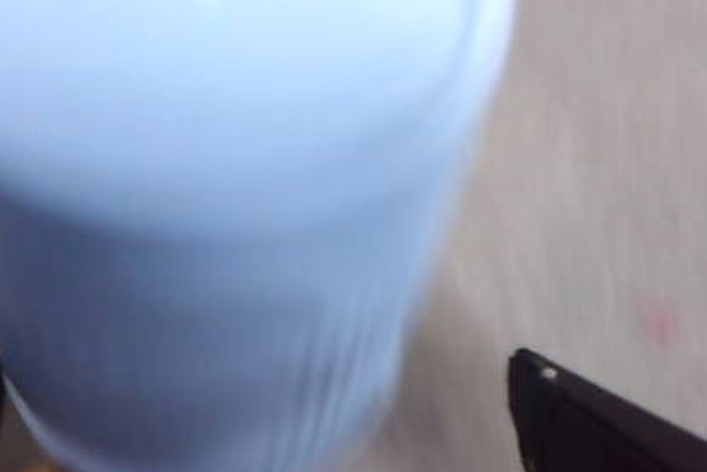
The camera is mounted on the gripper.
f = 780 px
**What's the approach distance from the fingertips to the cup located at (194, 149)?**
0.096 m.

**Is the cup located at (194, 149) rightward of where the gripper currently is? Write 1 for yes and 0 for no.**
0

